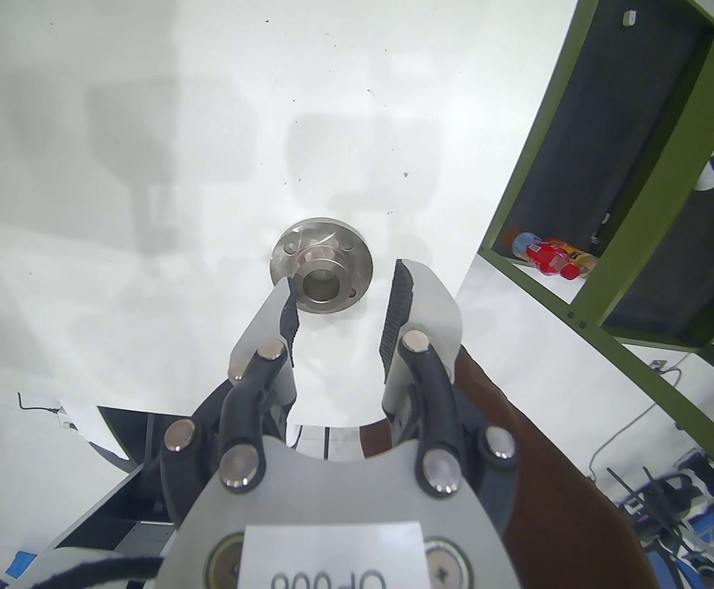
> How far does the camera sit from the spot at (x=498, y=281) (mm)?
904 mm
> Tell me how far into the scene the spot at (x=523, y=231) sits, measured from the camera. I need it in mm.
640 mm
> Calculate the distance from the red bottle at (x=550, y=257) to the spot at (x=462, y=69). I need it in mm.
577 mm
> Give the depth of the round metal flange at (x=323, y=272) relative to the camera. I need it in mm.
138 mm
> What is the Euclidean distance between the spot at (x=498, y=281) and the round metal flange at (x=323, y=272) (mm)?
930 mm
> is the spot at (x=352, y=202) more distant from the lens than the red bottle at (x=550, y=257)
no
